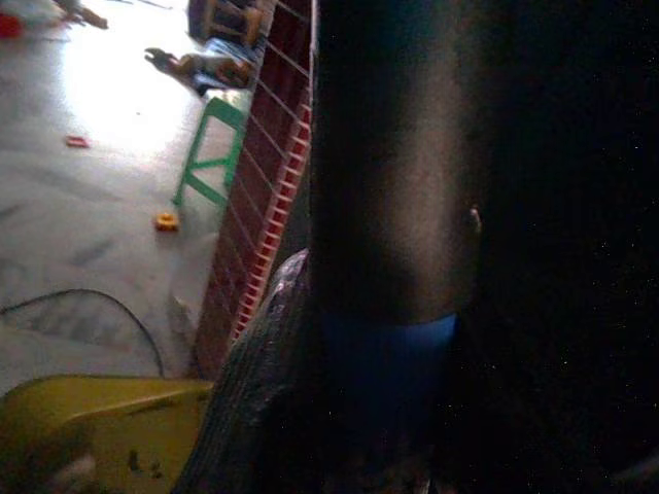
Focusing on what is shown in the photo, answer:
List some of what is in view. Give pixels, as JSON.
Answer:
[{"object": "blue band", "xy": [386, 355]}]

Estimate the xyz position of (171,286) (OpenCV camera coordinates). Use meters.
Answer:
(-0.392, 0.114, 1.043)

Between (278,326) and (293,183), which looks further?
(293,183)

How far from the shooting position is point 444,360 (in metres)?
0.064

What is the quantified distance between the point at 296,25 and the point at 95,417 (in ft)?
1.783

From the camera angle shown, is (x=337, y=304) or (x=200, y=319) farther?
(x=200, y=319)

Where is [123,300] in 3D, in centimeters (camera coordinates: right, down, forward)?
(-52.2, 15.0, 105.9)

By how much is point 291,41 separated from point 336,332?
0.521 m

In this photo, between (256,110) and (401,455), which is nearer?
(401,455)

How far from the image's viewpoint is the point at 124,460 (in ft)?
1.683

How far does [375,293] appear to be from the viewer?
0.059m

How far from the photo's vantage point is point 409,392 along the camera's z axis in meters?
0.064

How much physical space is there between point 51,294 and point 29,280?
0.238ft

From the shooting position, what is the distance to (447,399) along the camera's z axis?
0.066 m

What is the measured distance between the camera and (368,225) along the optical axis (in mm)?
56

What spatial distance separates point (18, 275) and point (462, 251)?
1.244m

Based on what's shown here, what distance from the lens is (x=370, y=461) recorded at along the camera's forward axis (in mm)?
68

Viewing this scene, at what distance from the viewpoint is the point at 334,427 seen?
0.219 ft
